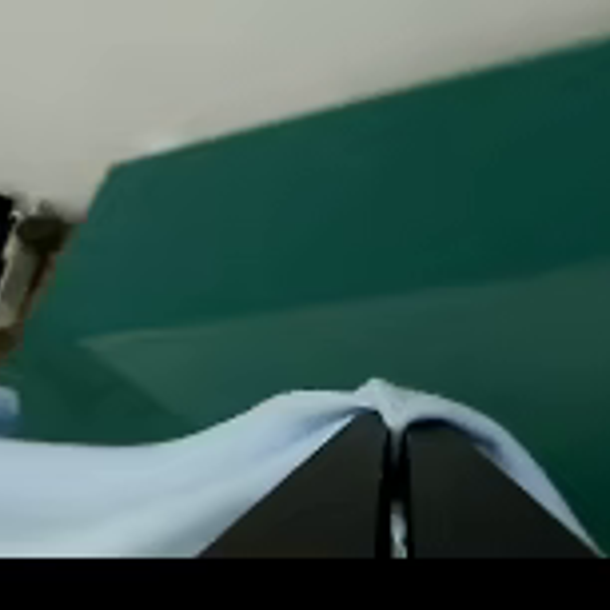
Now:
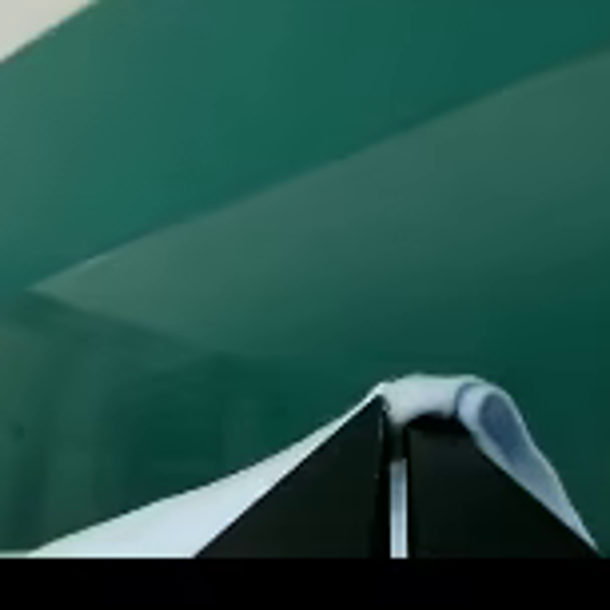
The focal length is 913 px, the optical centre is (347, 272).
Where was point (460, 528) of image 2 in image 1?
on the gripper
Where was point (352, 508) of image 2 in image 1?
on the gripper
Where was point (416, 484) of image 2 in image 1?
on the gripper
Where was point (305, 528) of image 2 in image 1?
on the gripper
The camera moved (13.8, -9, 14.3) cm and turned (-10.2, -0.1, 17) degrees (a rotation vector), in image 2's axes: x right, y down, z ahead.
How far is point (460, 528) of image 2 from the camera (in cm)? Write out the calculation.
In image 1: it moves with the camera, so can't triangulate
Depth ≈ 13.4 cm
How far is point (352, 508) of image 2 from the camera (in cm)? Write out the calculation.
In image 1: it moves with the camera, so can't triangulate
Depth ≈ 14.2 cm
